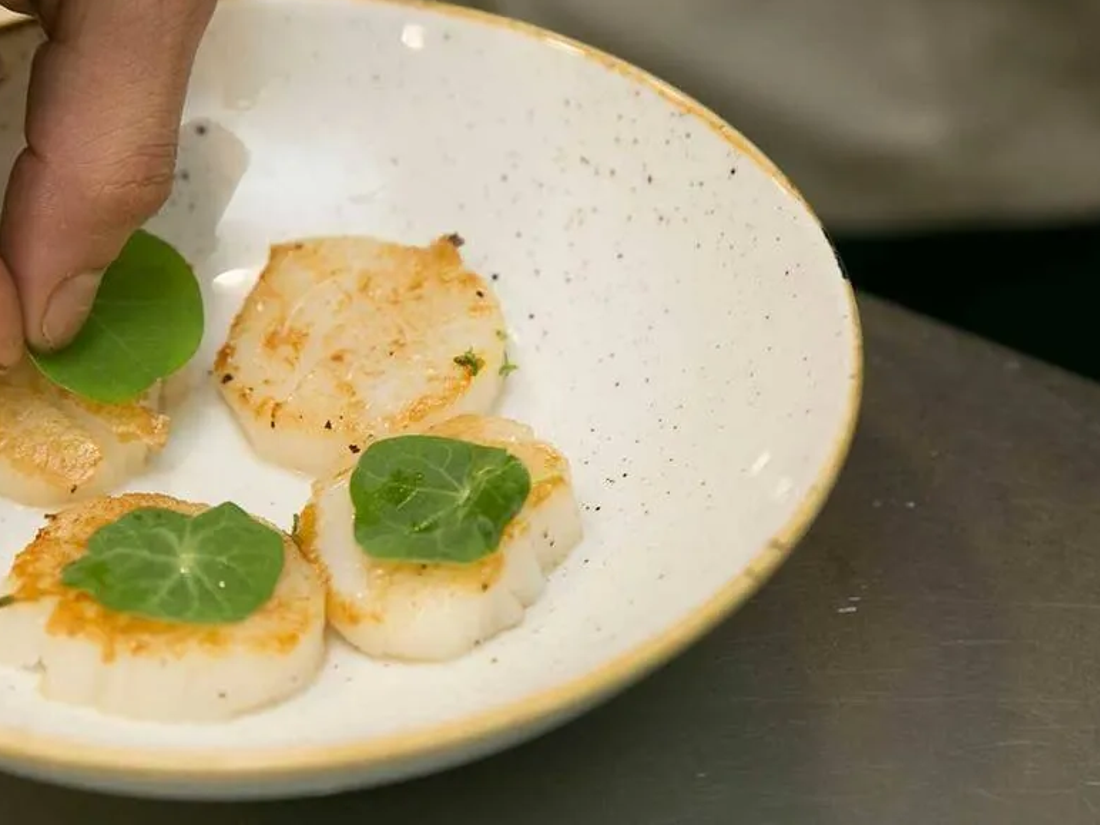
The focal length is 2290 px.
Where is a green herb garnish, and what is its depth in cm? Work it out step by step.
Position in the image: (181, 566)
Endpoints: (61, 574), (281, 563)
Span in the image = sqrt((281 - 61)^2 + (574 - 563)^2) = 220 px
Real span: about 3.2 cm
Depth = focal length * real span / span in the image = 2290 * 3.2 / 220 = 33.3 cm
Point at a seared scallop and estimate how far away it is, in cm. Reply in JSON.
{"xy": [146, 643], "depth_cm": 32.1}
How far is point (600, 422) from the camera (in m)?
0.39
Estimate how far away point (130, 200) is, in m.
0.36
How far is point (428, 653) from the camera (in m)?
0.34
